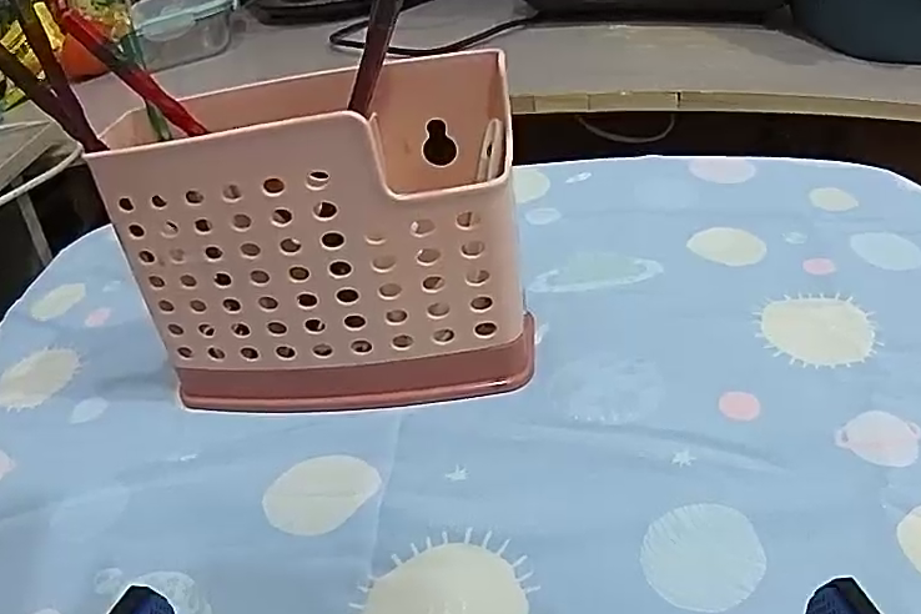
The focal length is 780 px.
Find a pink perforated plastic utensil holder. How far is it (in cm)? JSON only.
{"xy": [316, 253], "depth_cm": 31.8}
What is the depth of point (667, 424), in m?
0.332
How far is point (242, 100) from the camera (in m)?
0.336
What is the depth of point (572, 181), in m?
0.525
